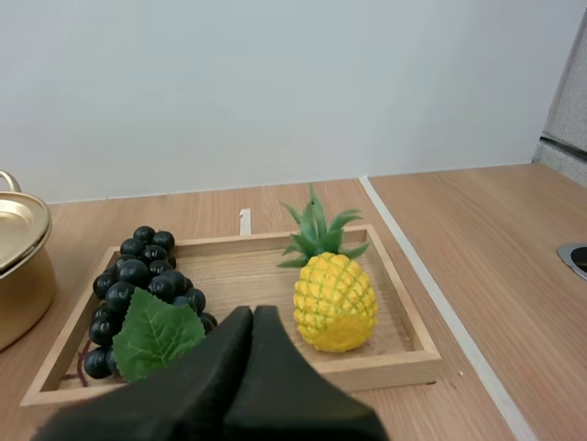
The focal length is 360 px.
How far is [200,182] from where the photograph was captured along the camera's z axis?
1.585 feet

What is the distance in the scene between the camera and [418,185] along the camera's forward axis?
1.577 feet

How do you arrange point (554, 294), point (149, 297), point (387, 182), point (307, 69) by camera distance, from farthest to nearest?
point (387, 182) → point (307, 69) → point (554, 294) → point (149, 297)

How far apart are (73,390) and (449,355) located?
0.833ft

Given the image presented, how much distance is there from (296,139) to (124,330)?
32.6 cm

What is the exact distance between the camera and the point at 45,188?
0.462 m

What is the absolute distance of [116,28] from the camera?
14.69 inches

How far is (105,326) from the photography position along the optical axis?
232mm

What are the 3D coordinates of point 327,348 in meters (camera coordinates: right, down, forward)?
(0.021, 0.084, 0.239)

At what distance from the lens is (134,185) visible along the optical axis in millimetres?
475

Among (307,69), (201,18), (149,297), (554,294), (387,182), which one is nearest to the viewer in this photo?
(149,297)

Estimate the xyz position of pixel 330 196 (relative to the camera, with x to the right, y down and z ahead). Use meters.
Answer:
(0.045, -0.037, 0.466)

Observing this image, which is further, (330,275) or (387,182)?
(387,182)

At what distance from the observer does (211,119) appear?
43.9 cm

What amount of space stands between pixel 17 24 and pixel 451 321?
0.503m

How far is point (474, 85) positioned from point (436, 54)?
0.236ft

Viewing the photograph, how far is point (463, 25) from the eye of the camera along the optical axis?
16.28 inches

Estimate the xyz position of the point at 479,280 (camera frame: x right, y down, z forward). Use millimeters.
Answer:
(167, 52, 322)

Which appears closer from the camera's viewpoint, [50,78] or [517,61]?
[50,78]

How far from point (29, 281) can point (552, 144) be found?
0.637m

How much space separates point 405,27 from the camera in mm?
407

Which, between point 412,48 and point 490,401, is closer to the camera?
point 490,401

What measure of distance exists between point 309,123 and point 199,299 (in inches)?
11.01
